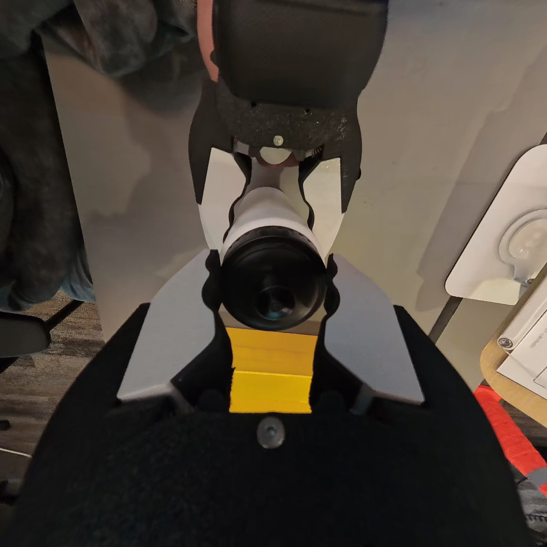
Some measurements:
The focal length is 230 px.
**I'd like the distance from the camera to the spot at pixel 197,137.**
The spot at pixel 197,137 sits about 0.140 m away.

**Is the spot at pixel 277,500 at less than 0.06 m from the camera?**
Yes

